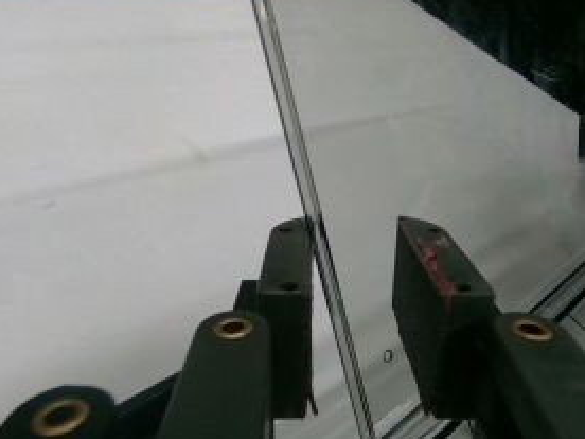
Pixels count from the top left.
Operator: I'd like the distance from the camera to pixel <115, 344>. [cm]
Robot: 15 cm
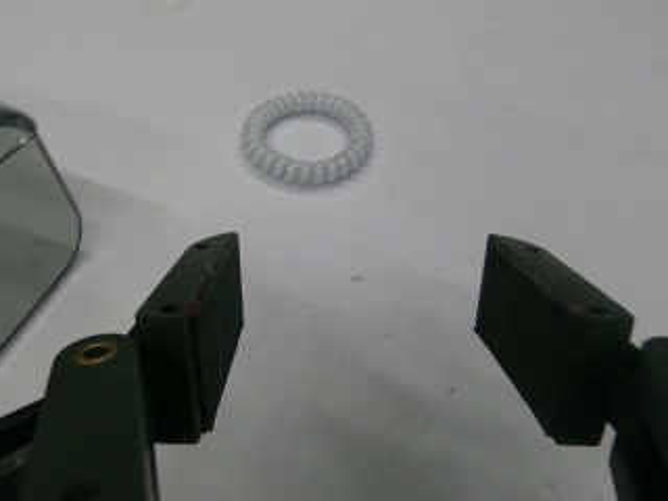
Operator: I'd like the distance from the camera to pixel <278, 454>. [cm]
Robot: 11 cm
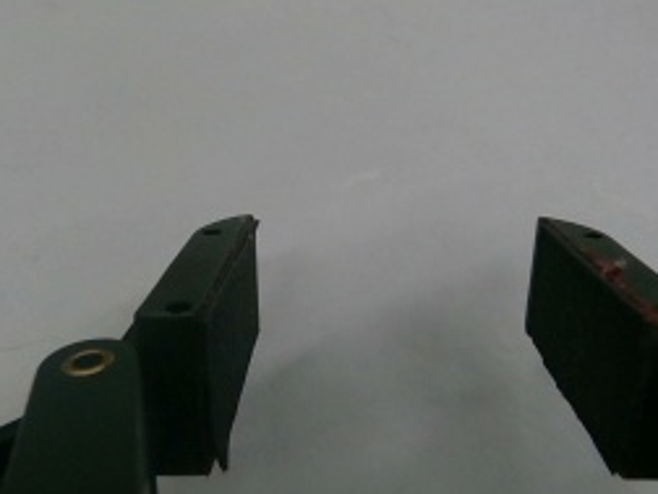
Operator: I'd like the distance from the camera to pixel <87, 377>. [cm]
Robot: 6 cm
